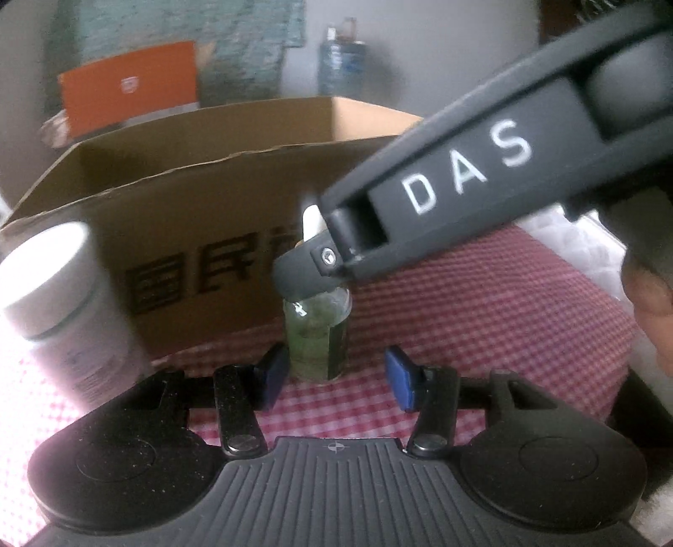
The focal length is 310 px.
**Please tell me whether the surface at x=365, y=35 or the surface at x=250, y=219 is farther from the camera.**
The surface at x=365, y=35 is farther.

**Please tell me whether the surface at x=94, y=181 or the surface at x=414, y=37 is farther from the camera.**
The surface at x=414, y=37 is farther.

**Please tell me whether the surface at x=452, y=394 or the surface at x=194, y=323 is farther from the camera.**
The surface at x=194, y=323 is farther.

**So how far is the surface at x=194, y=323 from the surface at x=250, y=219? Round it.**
About 7 centimetres.

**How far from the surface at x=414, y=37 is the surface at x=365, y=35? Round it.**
I get 36 centimetres.

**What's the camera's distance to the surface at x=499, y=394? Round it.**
Somewhere near 8 centimetres.

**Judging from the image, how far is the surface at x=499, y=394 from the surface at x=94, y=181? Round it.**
Just about 36 centimetres.

